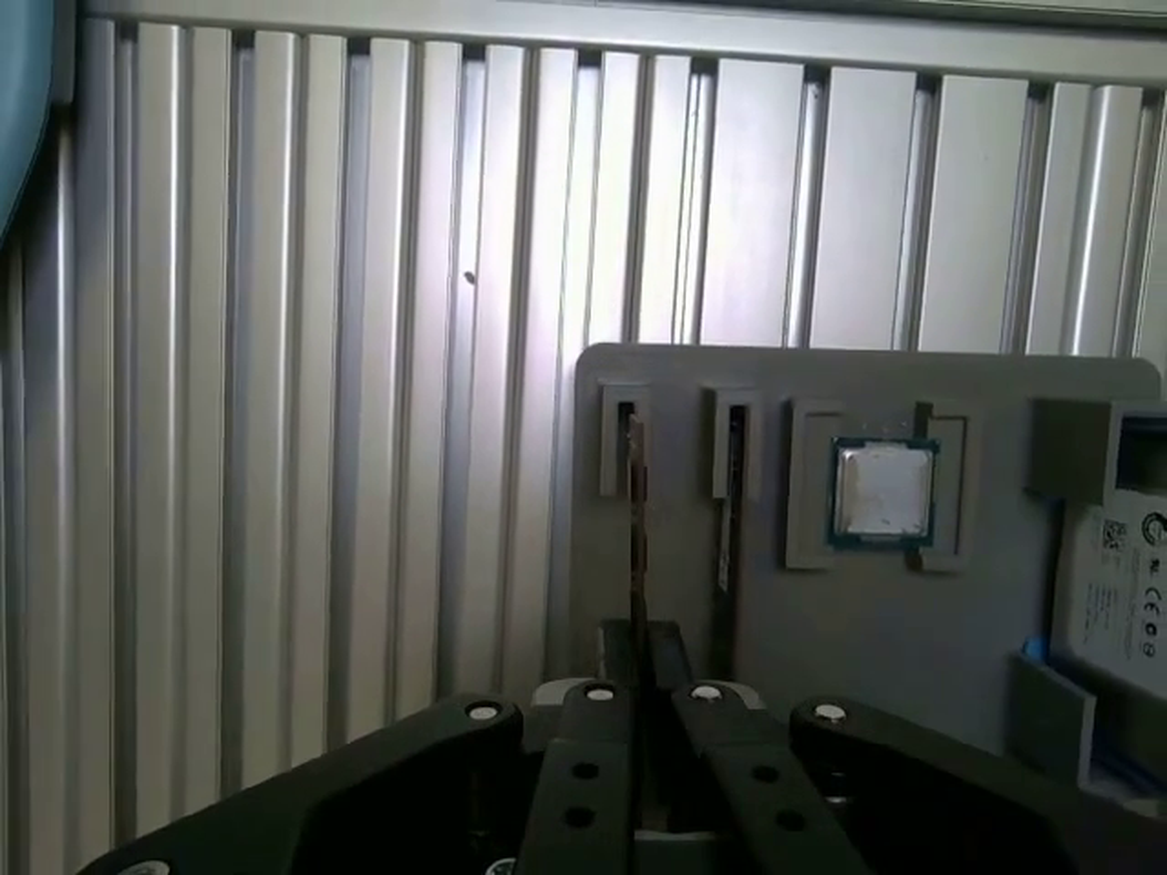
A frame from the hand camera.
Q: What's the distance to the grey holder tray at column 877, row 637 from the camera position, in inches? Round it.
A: It's about 10in away.
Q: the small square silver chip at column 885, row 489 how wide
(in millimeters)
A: 35mm or so.
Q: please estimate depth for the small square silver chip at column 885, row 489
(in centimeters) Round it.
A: Approximately 24cm.
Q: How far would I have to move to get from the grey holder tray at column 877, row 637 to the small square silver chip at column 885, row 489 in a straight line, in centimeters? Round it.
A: That's roughly 6cm.
